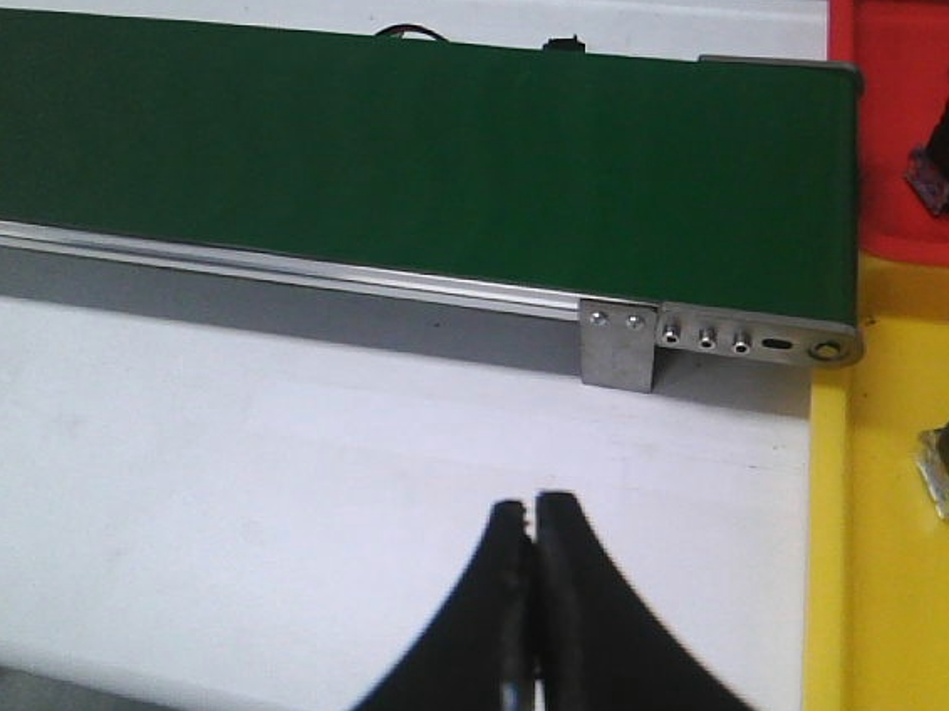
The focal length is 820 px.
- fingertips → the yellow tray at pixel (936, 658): 270 mm
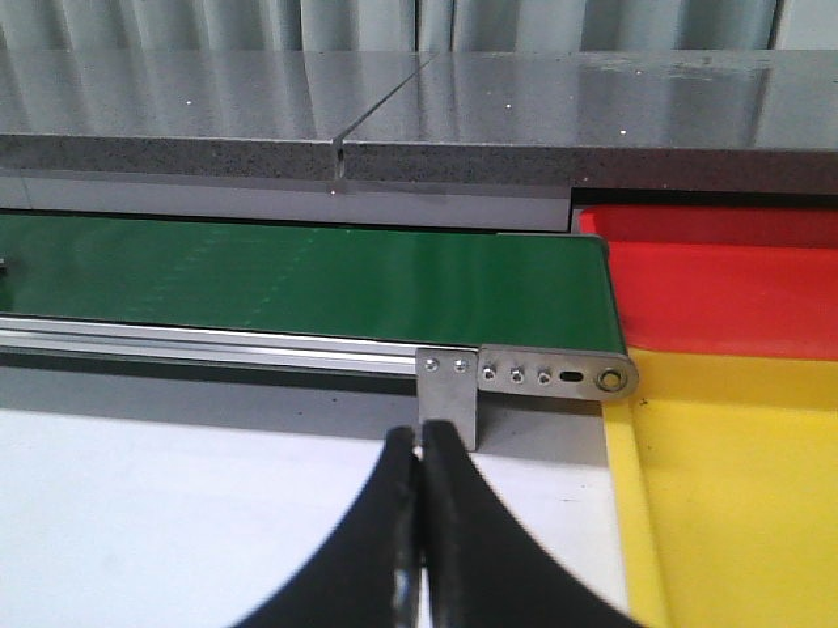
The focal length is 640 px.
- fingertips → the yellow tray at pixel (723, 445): 305 mm
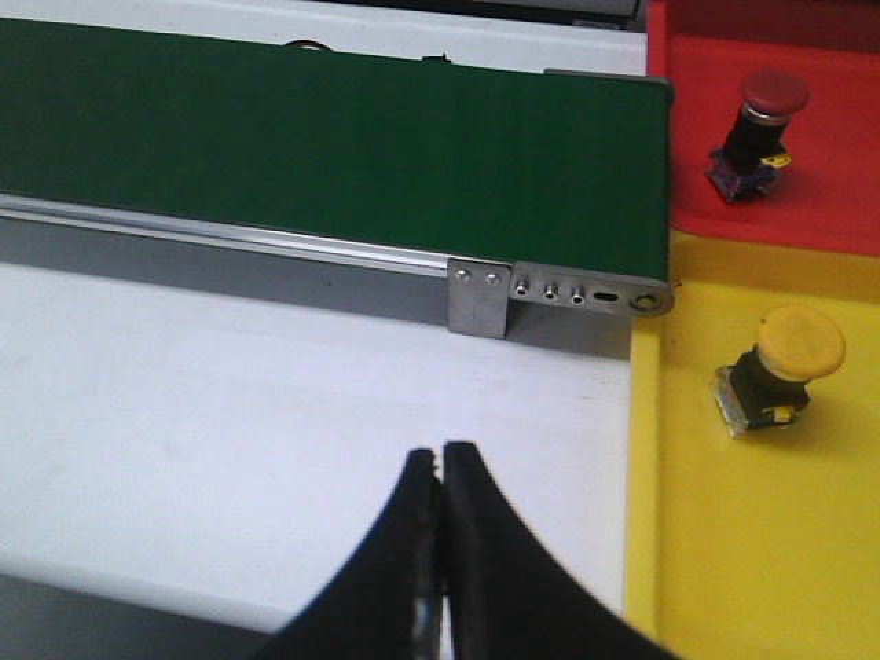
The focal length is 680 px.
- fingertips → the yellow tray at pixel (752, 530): 275 mm
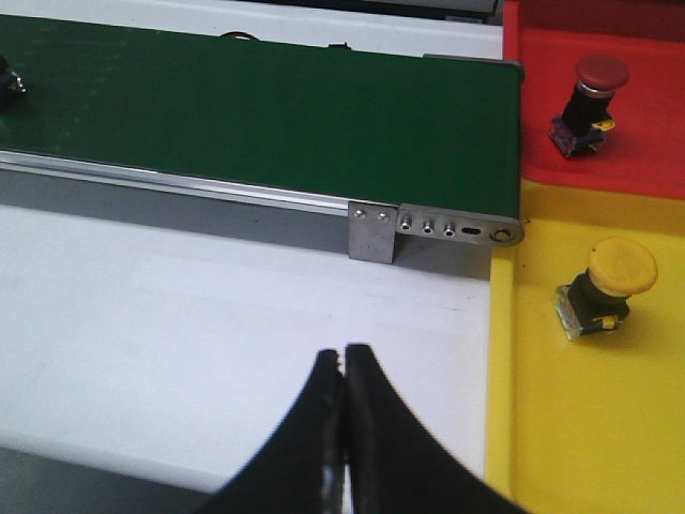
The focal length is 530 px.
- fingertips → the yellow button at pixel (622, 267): 247 mm
